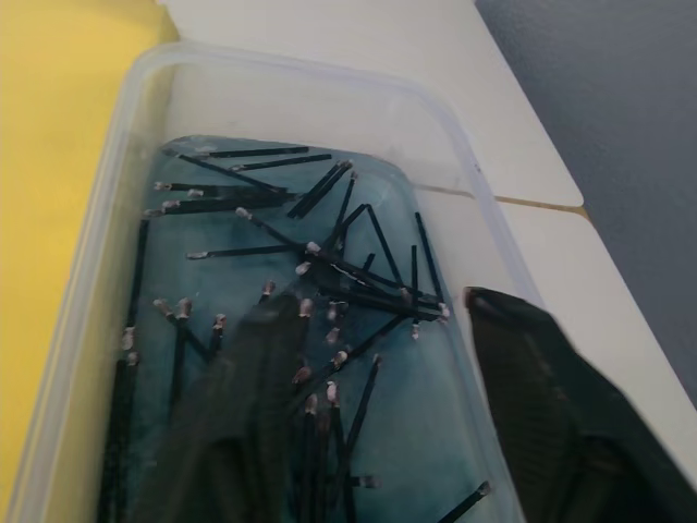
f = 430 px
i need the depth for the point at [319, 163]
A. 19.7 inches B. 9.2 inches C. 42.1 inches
B. 9.2 inches
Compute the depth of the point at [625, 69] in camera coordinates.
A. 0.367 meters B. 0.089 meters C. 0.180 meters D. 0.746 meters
A. 0.367 meters
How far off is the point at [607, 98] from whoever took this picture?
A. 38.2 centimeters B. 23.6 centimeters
A. 38.2 centimeters
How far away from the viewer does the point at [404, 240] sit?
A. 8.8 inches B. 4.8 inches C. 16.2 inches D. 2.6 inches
A. 8.8 inches
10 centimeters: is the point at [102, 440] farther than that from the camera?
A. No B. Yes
B. Yes
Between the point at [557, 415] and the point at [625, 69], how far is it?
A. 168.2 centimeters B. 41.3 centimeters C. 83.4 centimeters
B. 41.3 centimeters
